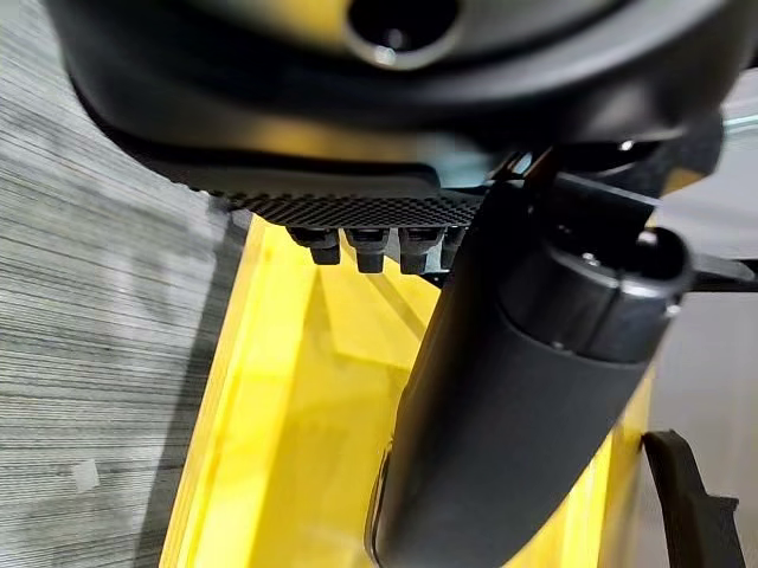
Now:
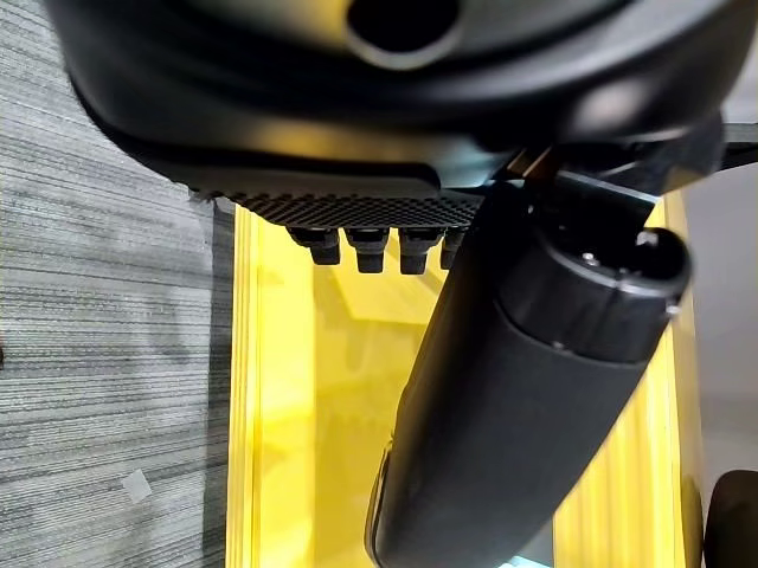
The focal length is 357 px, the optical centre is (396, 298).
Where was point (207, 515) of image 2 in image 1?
[149, 516]
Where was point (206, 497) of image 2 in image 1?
[152, 498]
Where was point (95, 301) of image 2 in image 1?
[90, 287]
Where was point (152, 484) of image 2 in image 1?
[101, 476]
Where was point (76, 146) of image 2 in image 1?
hidden
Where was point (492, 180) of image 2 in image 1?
on the gripper
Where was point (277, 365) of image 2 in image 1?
[253, 387]
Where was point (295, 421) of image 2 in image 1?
[257, 446]
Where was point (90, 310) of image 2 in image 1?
[84, 295]
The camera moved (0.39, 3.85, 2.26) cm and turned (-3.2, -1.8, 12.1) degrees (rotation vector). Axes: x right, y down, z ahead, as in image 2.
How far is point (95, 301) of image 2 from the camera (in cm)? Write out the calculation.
Same point in image 1: (90, 287)
Lens distortion: small
Corrected for the turn = (90, 287) rotated by (3.2, 1.8, -12.1) degrees = (112, 329)
Shift in y = 329 - 301 = 28 px
Pixels from centre = 329 - 298 = 31 px
Depth = (focal length * move down - pixels from centre * move ahead) / shift = (357 * 3.85 - 31 * 2.26) / 28 = (1374.45 - 70.06) / 28 = 1304.39 / 28 = 46.6 cm
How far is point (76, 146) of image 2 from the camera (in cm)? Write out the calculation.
Same point in image 1: hidden, so can't triangulate
Depth: about 45.5 cm
